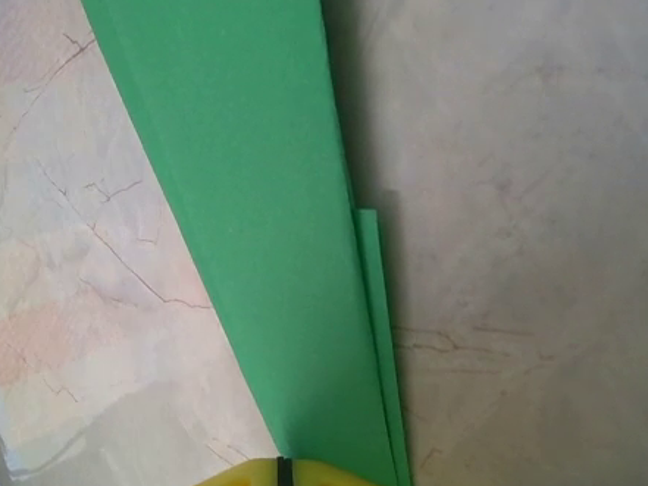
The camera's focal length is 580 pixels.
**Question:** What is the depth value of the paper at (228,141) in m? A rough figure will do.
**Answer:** 0.08

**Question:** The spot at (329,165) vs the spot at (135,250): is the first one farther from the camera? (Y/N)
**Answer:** N.

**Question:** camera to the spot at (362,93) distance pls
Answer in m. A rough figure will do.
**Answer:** 0.06

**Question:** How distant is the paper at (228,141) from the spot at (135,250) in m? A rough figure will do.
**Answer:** 0.05

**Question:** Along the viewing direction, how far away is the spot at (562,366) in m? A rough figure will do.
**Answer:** 0.06

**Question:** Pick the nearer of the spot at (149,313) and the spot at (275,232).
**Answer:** spot at (275,232)

